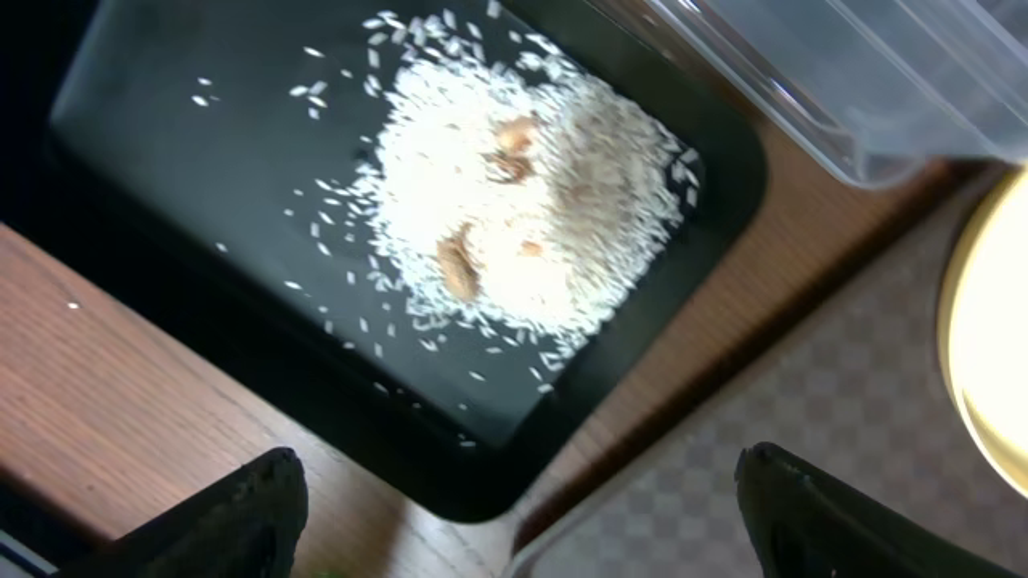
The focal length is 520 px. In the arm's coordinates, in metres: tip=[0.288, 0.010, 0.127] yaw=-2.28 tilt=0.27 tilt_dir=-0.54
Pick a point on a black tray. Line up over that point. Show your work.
Black tray: pixel (130, 223)
Where the gripper would land: (530, 308)
Gap right in the picture: about -0.183 m
Gap up in the picture: about 0.034 m
Picture right, in the arm's axes = (cos(yaw), sin(yaw)) = (cos(-2.28), sin(-2.28)) = (-0.651, -0.759)
Picture up, in the arm's axes = (-sin(yaw), cos(yaw)) = (0.759, -0.651)
Move = gap right * picture right + gap up * picture up = -0.183 * (-0.651, -0.759) + 0.034 * (0.759, -0.651) = (0.145, 0.117) m
New position = tip + move = (0.288, 0.010) + (0.145, 0.117) = (0.433, 0.127) m
Length of the move = sqrt(0.145^2 + 0.117^2) = 0.186 m
Already lined up (within 0.02 m)? 0.186 >= 0.02, so no
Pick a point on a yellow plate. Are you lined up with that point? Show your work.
Yellow plate: pixel (983, 304)
Where the gripper would land: (530, 308)
Gap right in the picture: about 0.186 m
Gap up in the picture: about 0.007 m
Picture right, in the arm's axes = (cos(yaw), sin(yaw)) = (cos(-2.28), sin(-2.28)) = (-0.651, -0.759)
Picture up, in the arm's axes = (-sin(yaw), cos(yaw)) = (0.759, -0.651)
Move = gap right * picture right + gap up * picture up = 0.186 * (-0.651, -0.759) + 0.007 * (0.759, -0.651) = (-0.116, -0.146) m
New position = tip + move = (0.288, 0.010) + (-0.116, -0.146) = (0.172, -0.136) m
Length of the move = sqrt((-0.116)^2 + (-0.146)^2) = 0.186 m
Lined up (within 0.02 m)? 0.186 >= 0.02, so no
